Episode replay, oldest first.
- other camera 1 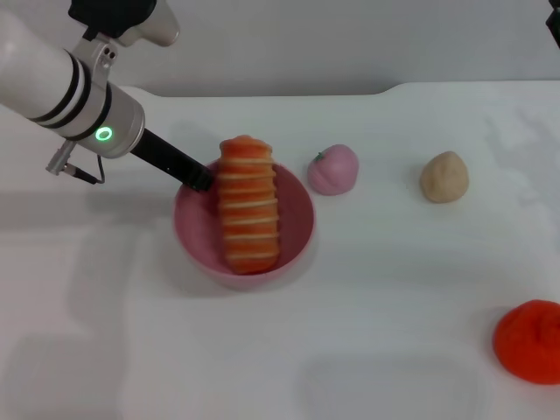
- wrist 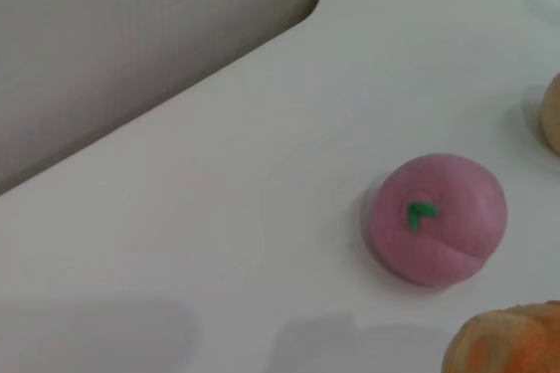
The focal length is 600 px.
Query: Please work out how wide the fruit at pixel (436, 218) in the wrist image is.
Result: 0.061 meters
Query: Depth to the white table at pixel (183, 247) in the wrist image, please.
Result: 0.304 meters
